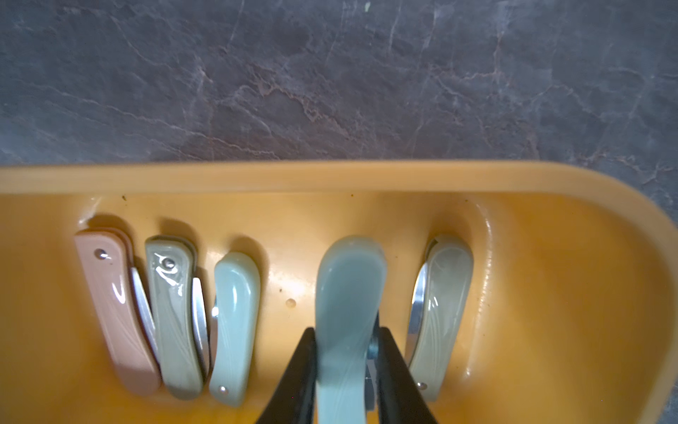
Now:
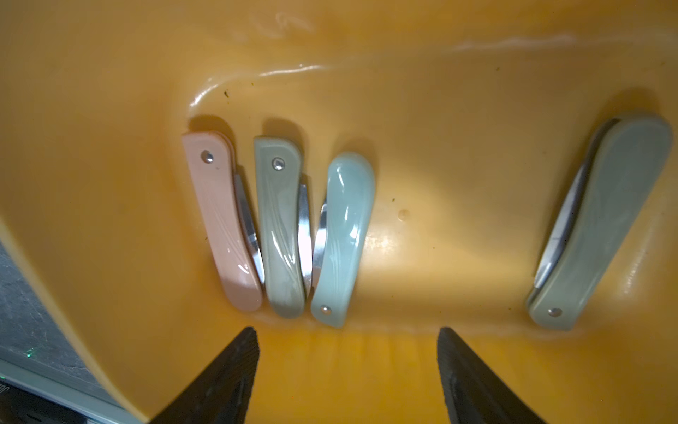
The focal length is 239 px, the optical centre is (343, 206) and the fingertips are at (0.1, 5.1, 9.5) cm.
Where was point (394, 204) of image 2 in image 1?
[281, 294]
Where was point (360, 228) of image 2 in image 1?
[248, 318]
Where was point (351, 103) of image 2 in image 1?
[236, 212]
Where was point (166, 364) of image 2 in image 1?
out of view
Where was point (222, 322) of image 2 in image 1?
[116, 406]
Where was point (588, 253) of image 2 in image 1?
[436, 339]
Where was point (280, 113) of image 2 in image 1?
[174, 216]
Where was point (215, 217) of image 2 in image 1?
[109, 307]
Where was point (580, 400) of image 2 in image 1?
out of view
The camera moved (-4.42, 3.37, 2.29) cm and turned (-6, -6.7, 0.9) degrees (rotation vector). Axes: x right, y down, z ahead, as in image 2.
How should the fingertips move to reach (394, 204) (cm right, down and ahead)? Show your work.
Same point in image 1: (281, 294)
Lens distortion: small
Corrected for the turn = (281, 294) rotated by (6, 6.7, -0.9) degrees = (313, 266)
Shift in x = 313 - 394 = -81 px
Pixels from centre = 313 - 343 = -30 px
Depth = (focal length * move right - pixels from centre * move ahead) / shift = (239 * (-4.42) - (-30) * 2.29) / (-81) = (-1056.38 - (-68.7)) / (-81) = -987.68 / (-81) = 12.2 cm
Right of the camera = (x - centre x) * depth / focal length = (394 - 343) * 12.2 / 239 = 2.6 cm
Down from the camera = (y - centre y) * depth / focal length = (204 - 206) * 12.2 / 239 = -0.1 cm
From the fingertips = (right, down, depth) - fingertips = (2.6, -0.1, 12.2) - (0.1, 5.1, 9.5) = (2.5, -5.2, 2.7) cm
Between the fingers? no
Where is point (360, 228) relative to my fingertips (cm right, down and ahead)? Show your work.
Same point in image 1: (248, 318)
Lens distortion: small
Corrected for the turn = (248, 318) rotated by (6, 6.7, -0.9) degrees = (284, 286)
Shift in x = 284 - 360 = -76 px
Pixels from centre = 284 - 343 = -59 px
Depth = (focal length * move right - pixels from centre * move ahead) / shift = (239 * (-4.42) - (-59) * 2.29) / (-76) = (-1056.38 - (-135.11)) / (-76) = -921.27 / (-76) = 12.1 cm
Right of the camera = (x - centre x) * depth / focal length = (360 - 343) * 12.1 / 239 = 0.9 cm
Down from the camera = (y - centre y) * depth / focal length = (228 - 206) * 12.1 / 239 = 1.1 cm
From the fingertips = (right, down, depth) - fingertips = (0.9, 1.1, 12.1) - (0.1, 5.1, 9.5) = (0.8, -4.0, 2.6) cm
Between the fingers? no
